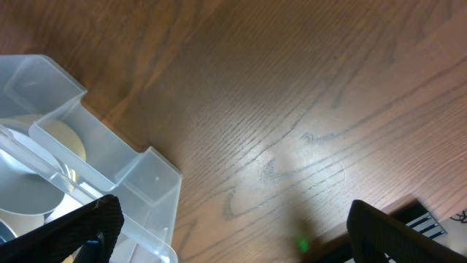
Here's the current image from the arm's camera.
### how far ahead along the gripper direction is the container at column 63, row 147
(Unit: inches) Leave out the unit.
4.6

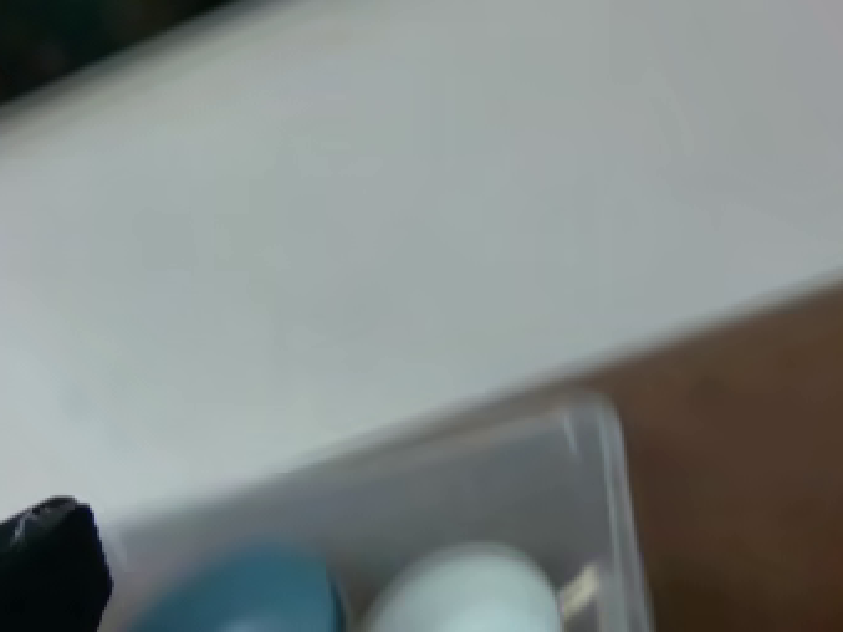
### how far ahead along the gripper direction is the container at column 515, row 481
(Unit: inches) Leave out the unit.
12.3

